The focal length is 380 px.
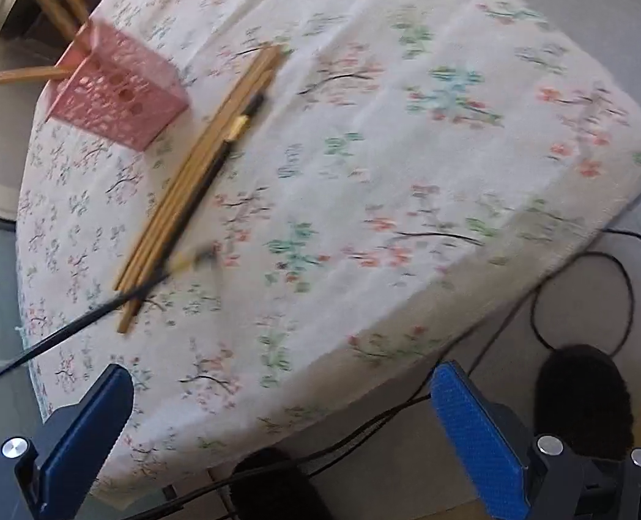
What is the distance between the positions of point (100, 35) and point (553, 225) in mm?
317

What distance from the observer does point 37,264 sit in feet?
1.260

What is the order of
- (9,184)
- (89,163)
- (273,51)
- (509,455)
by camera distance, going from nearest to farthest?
1. (509,455)
2. (273,51)
3. (89,163)
4. (9,184)

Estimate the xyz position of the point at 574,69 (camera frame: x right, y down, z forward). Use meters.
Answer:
(0.144, -0.104, 0.154)

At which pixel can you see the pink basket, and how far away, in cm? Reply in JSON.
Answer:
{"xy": [118, 99], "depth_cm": 24.0}

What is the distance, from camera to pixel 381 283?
0.624ft

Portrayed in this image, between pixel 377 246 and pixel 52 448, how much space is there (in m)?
0.168

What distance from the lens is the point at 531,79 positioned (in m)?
0.166

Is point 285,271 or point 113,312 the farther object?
point 113,312

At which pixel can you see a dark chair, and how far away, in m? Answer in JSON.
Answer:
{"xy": [20, 15], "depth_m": 0.573}

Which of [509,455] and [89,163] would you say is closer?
[509,455]

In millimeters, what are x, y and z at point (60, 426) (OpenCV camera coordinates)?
(-61, 40, 67)

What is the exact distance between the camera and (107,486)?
27.4 cm

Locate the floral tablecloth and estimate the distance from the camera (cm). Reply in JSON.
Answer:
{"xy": [412, 105], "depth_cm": 19.7}

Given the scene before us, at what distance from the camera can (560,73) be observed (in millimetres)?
158

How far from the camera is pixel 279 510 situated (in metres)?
0.421

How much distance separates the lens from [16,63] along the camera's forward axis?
736mm

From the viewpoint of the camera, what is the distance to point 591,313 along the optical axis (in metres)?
0.344

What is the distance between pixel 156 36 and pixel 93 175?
0.556ft

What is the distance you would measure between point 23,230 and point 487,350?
64.2 centimetres

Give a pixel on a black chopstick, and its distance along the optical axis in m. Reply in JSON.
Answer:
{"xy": [94, 313], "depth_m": 0.300}
